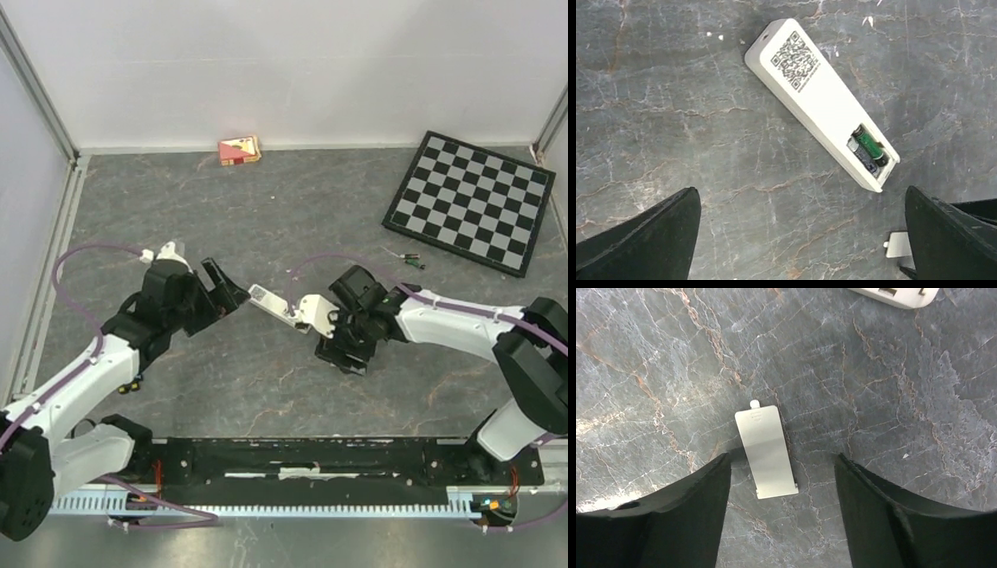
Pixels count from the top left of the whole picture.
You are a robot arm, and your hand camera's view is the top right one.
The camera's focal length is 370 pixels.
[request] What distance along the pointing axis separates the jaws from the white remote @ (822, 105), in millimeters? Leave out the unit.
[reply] 94
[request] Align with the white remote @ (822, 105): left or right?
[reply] right
